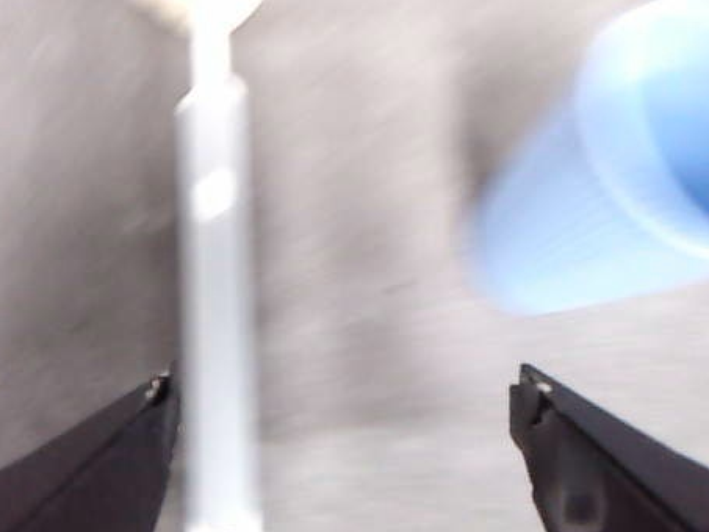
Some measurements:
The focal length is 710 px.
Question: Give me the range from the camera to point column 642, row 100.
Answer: about 10.0 inches

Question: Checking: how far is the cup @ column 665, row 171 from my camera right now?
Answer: about 10.4 inches

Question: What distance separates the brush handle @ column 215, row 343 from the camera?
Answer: about 9.2 inches

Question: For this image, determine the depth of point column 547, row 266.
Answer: about 9.6 inches

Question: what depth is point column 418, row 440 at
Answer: about 10.3 inches

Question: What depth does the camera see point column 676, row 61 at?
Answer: about 9.3 inches

